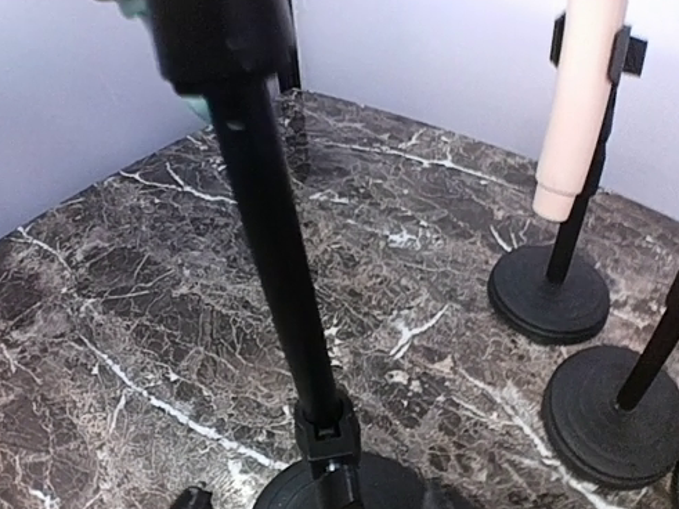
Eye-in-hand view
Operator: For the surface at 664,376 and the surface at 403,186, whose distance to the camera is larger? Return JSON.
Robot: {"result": "surface at 403,186"}
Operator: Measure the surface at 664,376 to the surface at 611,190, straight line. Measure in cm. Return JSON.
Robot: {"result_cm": 32.2}
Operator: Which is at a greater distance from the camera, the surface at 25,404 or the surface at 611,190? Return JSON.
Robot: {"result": "surface at 611,190"}
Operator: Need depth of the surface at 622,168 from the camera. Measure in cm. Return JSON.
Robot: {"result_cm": 51.1}
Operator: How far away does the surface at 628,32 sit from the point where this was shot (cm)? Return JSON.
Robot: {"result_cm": 20.7}
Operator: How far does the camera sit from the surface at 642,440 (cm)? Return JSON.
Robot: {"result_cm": 25.0}
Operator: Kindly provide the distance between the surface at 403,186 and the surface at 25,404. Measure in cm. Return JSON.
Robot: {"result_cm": 43.6}
